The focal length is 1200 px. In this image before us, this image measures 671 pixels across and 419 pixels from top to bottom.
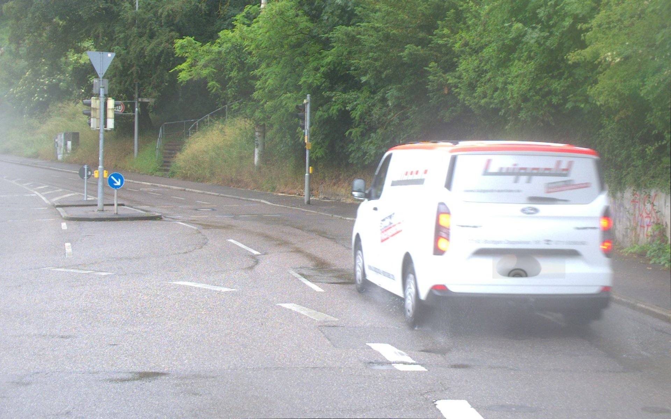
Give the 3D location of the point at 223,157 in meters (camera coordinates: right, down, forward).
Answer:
(-4.30, -1.85, 46.74)

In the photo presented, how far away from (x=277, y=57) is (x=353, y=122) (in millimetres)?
3257

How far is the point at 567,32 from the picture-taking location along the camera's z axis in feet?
71.1

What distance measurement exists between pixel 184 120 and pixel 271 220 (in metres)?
28.5

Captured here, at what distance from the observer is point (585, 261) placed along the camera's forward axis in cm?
1102

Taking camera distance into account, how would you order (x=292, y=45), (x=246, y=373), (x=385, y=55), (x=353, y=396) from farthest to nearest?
(x=292, y=45)
(x=385, y=55)
(x=246, y=373)
(x=353, y=396)

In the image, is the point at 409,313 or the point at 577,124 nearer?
the point at 409,313

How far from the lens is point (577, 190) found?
439 inches

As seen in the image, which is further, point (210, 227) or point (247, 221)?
point (247, 221)

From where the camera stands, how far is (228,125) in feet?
168

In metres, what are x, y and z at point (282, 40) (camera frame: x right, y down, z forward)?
(-1.53, -4.96, 36.28)

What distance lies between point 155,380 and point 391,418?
7.39 ft

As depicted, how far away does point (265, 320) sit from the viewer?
12.8m

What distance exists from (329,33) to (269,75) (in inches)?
131

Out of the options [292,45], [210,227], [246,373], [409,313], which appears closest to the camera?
[246,373]

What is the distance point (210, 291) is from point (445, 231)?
5.15 metres

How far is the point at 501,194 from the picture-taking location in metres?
11.0

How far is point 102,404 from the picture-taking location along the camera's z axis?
27.5 ft

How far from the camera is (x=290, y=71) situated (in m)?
37.2

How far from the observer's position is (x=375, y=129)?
37336mm

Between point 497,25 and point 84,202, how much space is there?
51.6 ft

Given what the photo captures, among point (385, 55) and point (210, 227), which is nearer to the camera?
point (210, 227)

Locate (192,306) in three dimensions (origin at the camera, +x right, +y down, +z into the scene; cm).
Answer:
(-166, 119, 1412)
